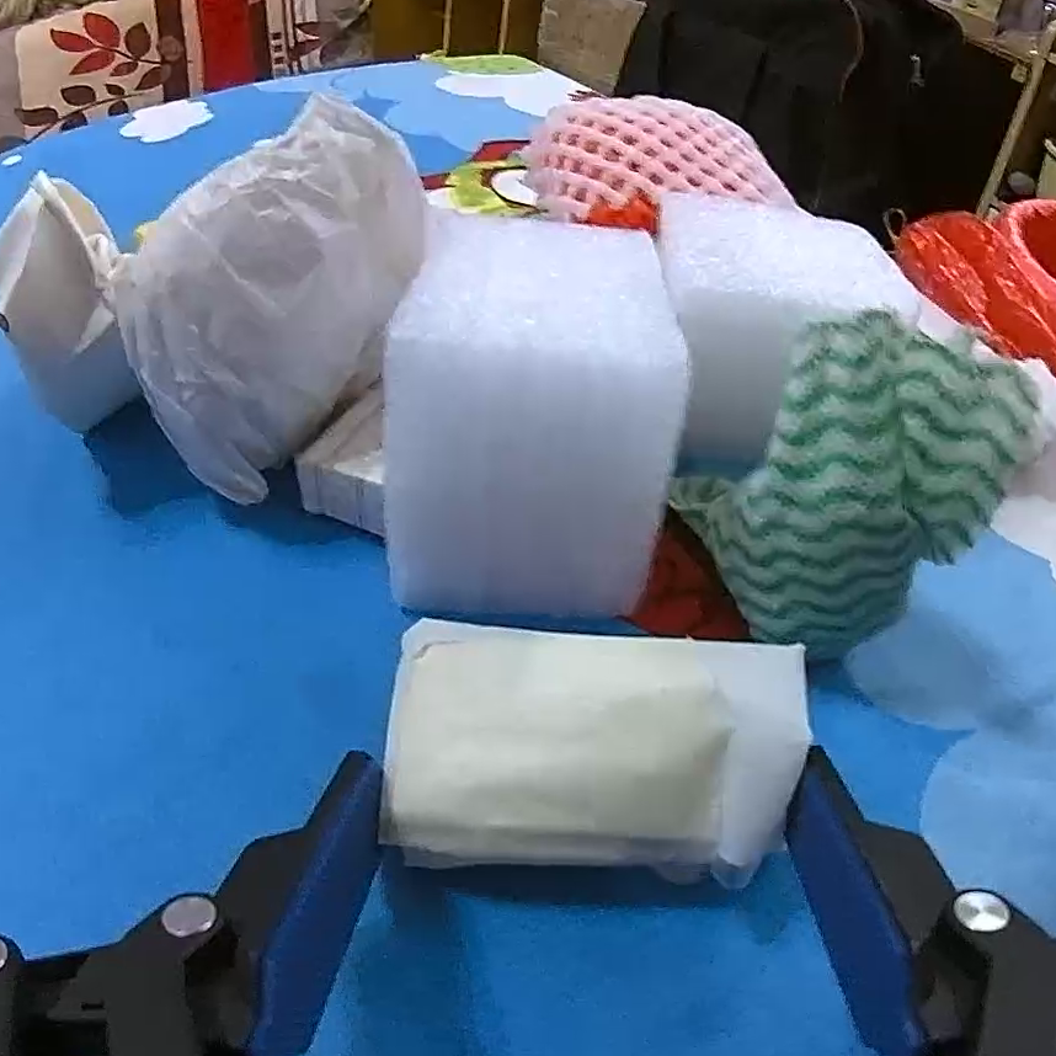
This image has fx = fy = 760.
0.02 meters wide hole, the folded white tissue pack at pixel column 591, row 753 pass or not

Nope.

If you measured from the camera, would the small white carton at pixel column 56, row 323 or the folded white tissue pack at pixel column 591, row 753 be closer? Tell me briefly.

Going with the folded white tissue pack.

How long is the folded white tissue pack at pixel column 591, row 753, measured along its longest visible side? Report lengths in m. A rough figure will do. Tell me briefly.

Approximately 0.07 meters.

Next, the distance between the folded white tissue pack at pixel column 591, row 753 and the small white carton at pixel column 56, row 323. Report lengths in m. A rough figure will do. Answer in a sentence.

That's roughly 0.15 meters.

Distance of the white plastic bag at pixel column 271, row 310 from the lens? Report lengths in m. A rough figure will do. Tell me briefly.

Roughly 0.14 meters.

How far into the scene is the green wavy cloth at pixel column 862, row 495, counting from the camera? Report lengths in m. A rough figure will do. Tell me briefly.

Roughly 0.12 meters from the viewpoint.

